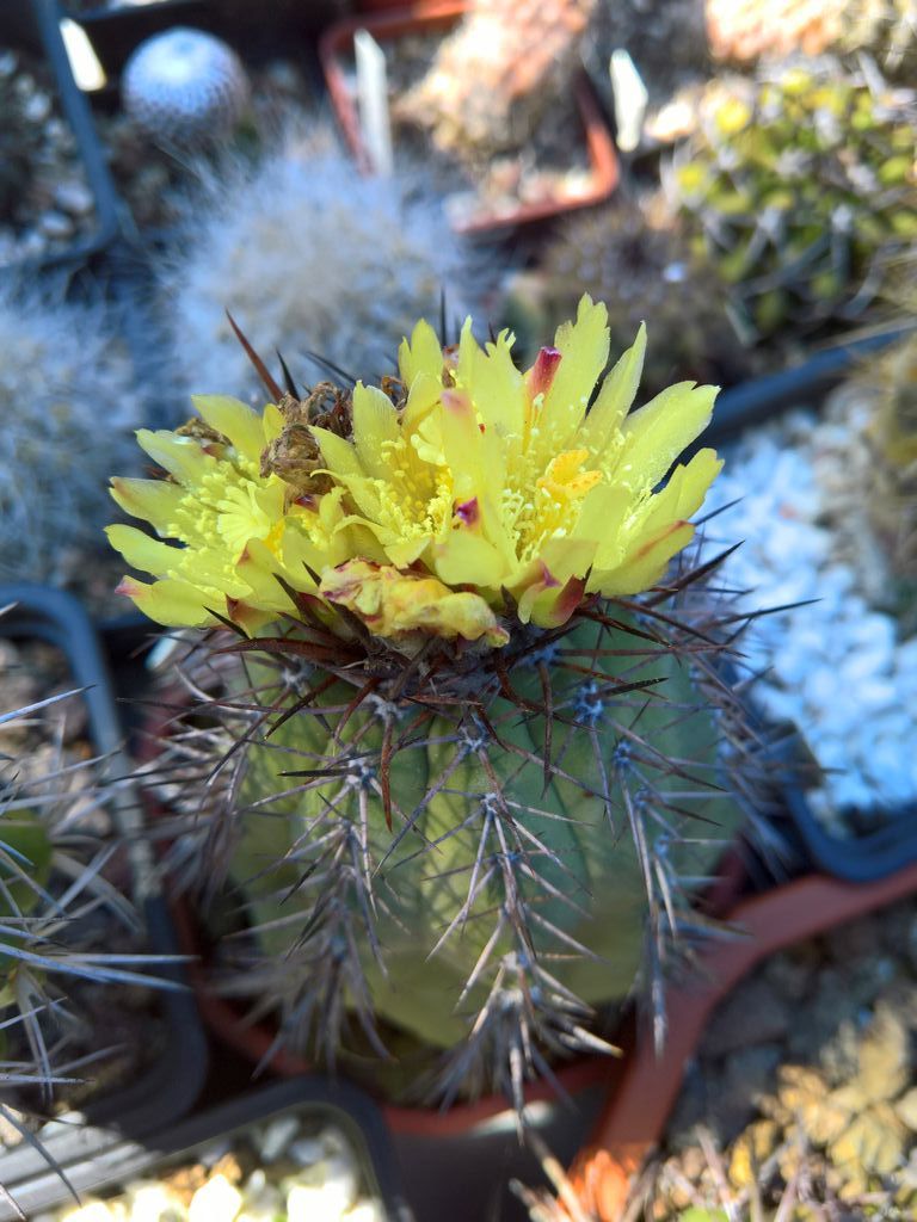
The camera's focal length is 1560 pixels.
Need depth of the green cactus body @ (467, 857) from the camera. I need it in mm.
The green cactus body @ (467, 857) sits about 200 millimetres away.
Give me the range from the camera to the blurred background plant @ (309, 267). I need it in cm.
It's about 31 centimetres away.
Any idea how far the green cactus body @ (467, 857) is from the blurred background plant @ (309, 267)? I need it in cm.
I get 16 centimetres.
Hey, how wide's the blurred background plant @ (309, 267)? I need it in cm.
roughly 6 centimetres
